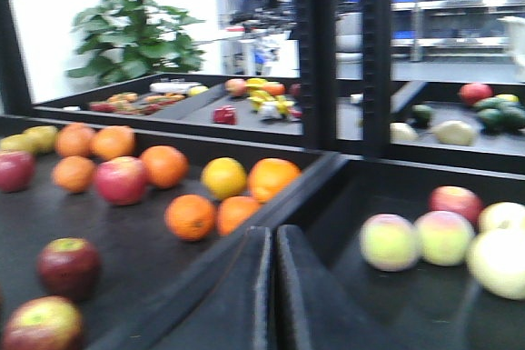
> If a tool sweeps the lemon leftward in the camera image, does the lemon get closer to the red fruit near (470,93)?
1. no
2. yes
1
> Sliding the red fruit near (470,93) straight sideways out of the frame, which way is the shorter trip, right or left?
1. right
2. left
1
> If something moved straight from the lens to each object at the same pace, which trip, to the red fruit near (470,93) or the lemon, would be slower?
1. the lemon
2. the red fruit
2
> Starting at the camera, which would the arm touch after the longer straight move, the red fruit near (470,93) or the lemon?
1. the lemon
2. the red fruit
2
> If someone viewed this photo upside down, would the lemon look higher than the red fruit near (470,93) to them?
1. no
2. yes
2
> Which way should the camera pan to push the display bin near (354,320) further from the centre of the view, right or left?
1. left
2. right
1
